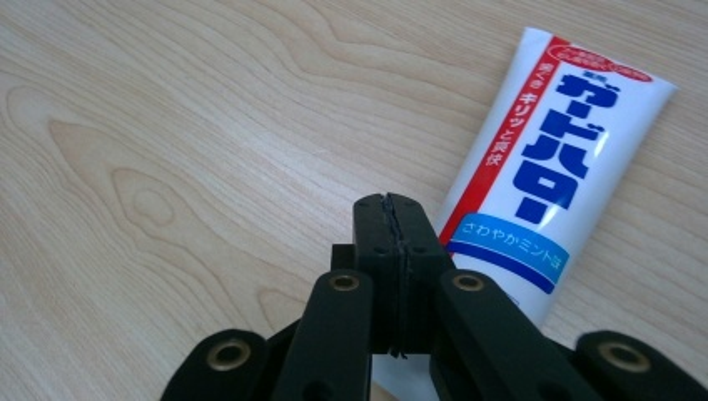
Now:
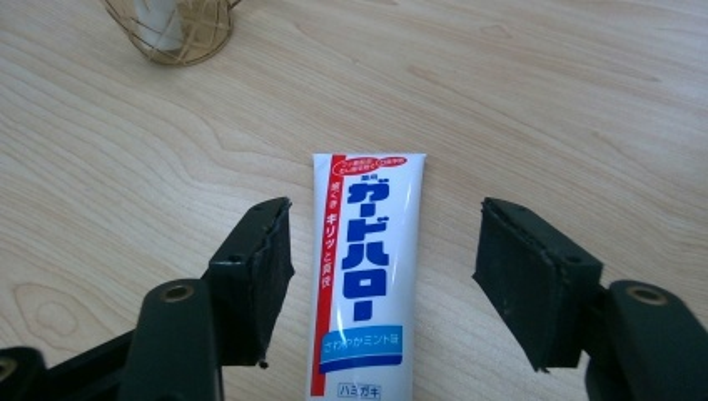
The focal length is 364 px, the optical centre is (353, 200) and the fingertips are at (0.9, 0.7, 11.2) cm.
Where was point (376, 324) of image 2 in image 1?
[542, 235]
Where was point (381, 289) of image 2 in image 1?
[564, 200]
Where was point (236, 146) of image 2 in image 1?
[353, 37]
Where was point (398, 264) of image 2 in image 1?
[595, 185]
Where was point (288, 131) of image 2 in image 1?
[417, 23]
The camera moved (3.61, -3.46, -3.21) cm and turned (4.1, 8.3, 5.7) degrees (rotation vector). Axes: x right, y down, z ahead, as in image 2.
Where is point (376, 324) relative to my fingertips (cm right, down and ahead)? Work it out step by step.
Same point in image 1: (542, 235)
Lens distortion: small
Corrected for the turn = (542, 235) rotated by (-4.1, -8.3, -5.7) degrees = (484, 243)
Disparity in x = 484 − 376 = 108 px
Pixels from centre = 484 − 353 = 131 px
Depth = (focal length × move right − pixels from centre × move ahead) ÷ disparity = (364 × 3.61 − 131 × (-3.21)) ÷ 108 = (1314.04 − (-420.51)) ÷ 108 = 1734.55 ÷ 108 = 16.1 cm
Right of the camera = (x − centre x) × depth ÷ focal length = (376 − 353) × 16.1 ÷ 364 = 1.0 cm
Down from the camera = (y − centre y) × depth ÷ focal length = (324 − 200) × 16.1 ÷ 364 = 5.5 cm
Offset = (right, down, depth) − fingertips = (1.0, 5.5, 16.1) − (0.9, 0.7, 11.2) = (0.1, 4.8, 4.9) cm
Between the fingers? no
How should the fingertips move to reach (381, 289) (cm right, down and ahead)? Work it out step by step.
Same point in image 1: (564, 200)
Lens distortion: small
Corrected for the turn = (564, 200) rotated by (-4.1, -8.3, -5.7) degrees = (499, 208)
Disparity in x = 499 − 381 = 118 px
Pixels from centre = 499 − 353 = 146 px
Depth = (focal length × move right − pixels from centre × move ahead) ÷ disparity = (364 × 3.61 − 146 × (-3.21)) ÷ 118 = (1314.04 − (-468.66)) ÷ 118 = 1782.7 ÷ 118 = 15.1 cm
Right of the camera = (x − centre x) × depth ÷ focal length = (381 − 353) × 15.1 ÷ 364 = 1.2 cm
Down from the camera = (y − centre y) × depth ÷ focal length = (289 − 200) × 15.1 ÷ 364 = 3.7 cm
Offset = (right, down, depth) − fingertips = (1.2, 3.7, 15.1) − (0.9, 0.7, 11.2) = (0.3, 3.0, 3.9) cm
Between the fingers? no
